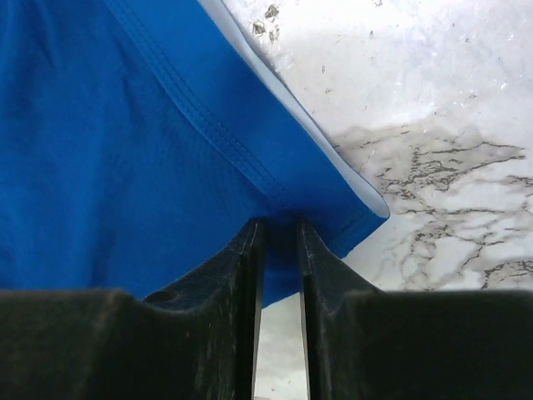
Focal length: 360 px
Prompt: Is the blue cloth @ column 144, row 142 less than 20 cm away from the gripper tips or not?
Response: yep

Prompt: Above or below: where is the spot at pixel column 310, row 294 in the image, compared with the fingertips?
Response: below

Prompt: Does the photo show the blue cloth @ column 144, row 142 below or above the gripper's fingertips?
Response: above

